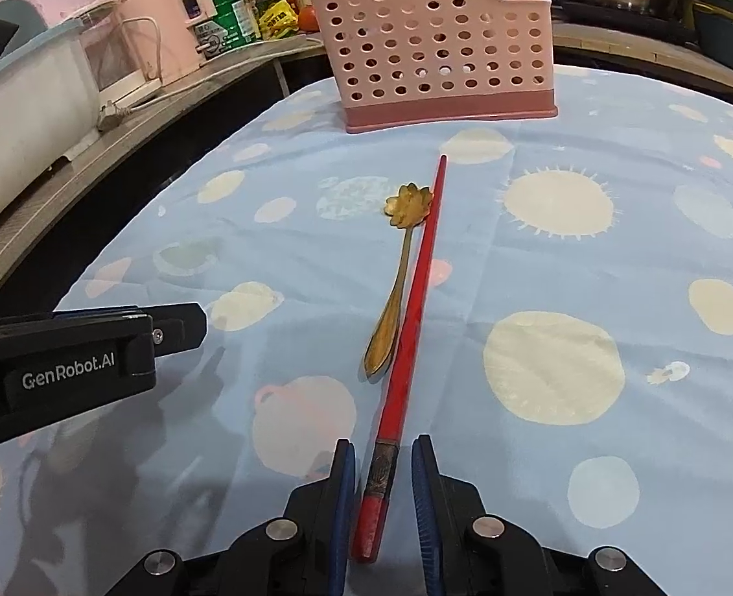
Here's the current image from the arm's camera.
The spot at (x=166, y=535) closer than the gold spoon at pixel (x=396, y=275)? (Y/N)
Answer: Y.
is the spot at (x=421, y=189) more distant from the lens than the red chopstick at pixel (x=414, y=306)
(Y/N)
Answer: Y.
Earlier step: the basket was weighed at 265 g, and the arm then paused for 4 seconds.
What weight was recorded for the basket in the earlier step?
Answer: The recorded weight of the basket was 265 g.
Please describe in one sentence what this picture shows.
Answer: A black gripper is positioned over a table with a light blue patterned cloth, on which lie a red chopstick and a gold spoon with a flower-shaped bowl, with a pink perforated basket behind them.
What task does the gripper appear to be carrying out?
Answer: It appears to be about to pick up the red chopstick.
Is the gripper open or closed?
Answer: The gripper is open.
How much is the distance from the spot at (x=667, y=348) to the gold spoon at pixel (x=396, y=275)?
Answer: 12.3 centimetres.
